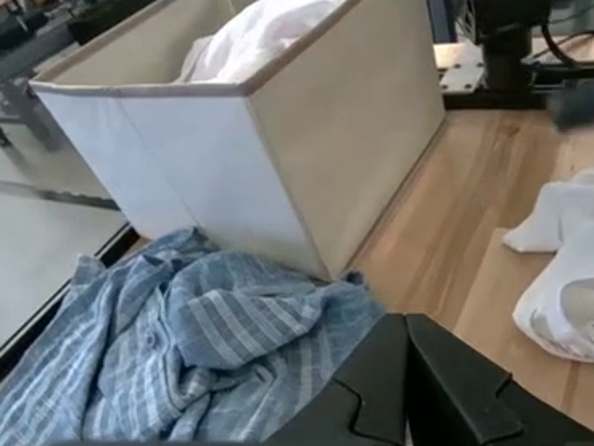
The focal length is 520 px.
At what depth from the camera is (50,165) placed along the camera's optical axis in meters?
3.190

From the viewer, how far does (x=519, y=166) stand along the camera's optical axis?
1.727 ft

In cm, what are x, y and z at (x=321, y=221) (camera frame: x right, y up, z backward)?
(2.2, 0.1, -45.8)

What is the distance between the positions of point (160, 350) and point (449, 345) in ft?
1.183

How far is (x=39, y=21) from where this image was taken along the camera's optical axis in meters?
3.559

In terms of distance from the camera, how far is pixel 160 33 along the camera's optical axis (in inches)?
24.66

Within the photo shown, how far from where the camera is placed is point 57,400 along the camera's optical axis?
1.412 ft

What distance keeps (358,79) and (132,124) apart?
20.2 centimetres

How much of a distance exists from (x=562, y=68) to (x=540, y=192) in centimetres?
20.8

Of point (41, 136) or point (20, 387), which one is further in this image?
point (41, 136)

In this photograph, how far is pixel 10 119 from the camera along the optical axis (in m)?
3.647

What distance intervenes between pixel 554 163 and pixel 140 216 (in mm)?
447

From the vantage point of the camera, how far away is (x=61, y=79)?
541mm

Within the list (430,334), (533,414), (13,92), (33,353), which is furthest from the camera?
(13,92)

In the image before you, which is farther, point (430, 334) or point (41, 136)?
point (41, 136)

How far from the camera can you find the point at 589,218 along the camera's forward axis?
42.7 centimetres

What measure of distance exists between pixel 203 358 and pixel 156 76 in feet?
1.237

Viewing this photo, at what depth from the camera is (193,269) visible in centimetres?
45.2

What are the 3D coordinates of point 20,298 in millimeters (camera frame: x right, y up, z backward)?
(-1107, -309, -2233)

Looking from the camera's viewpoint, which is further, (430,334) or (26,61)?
(26,61)

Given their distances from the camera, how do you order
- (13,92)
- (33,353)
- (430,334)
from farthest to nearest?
1. (13,92)
2. (33,353)
3. (430,334)

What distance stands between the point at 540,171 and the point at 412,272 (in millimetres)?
179

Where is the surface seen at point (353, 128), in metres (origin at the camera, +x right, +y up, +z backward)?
(0.053, 0.087, -0.482)
